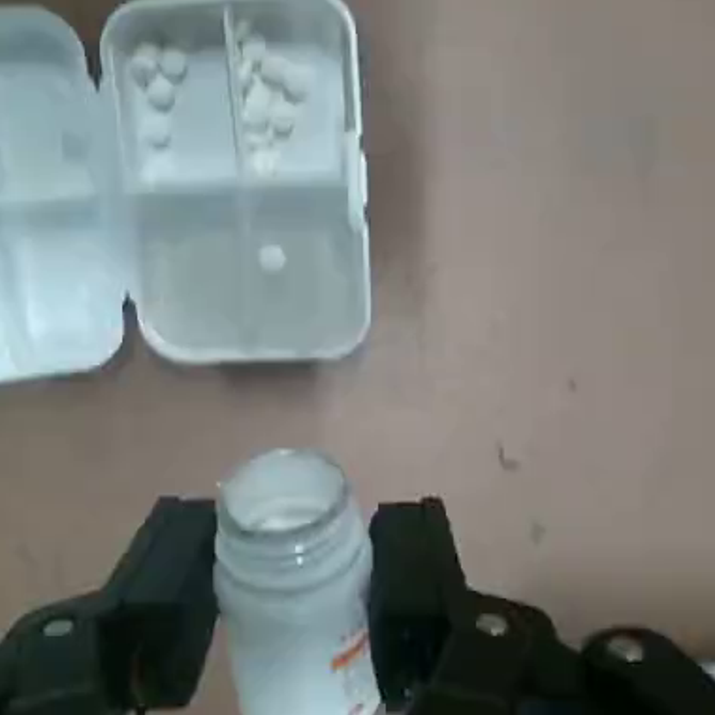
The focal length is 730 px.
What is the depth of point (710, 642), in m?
0.301
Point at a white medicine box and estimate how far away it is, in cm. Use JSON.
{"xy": [4, 198], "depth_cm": 22.1}
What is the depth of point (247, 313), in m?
0.228
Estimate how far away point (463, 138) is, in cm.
23.7
